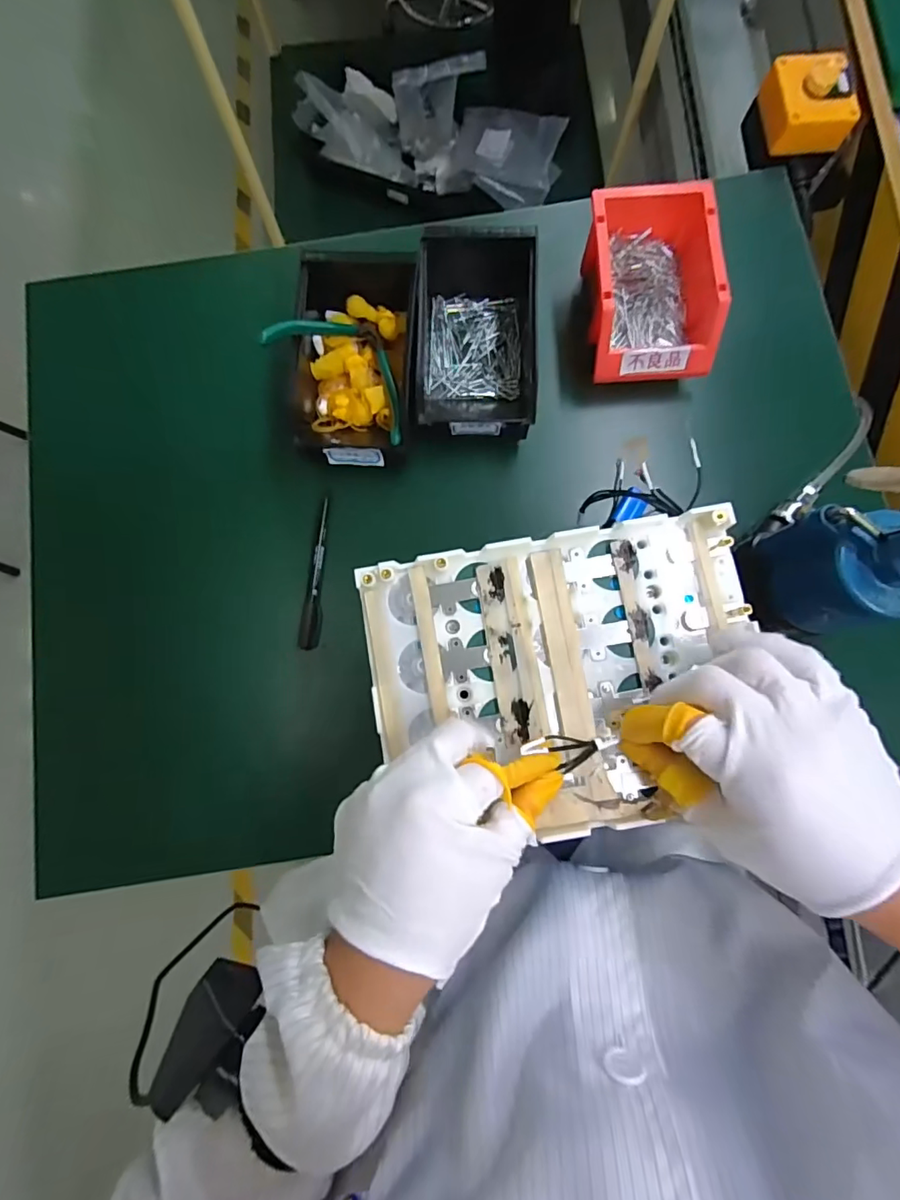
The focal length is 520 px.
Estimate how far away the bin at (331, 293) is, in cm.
47.0
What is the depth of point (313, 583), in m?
0.47
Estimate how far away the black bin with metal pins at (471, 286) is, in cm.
48.3
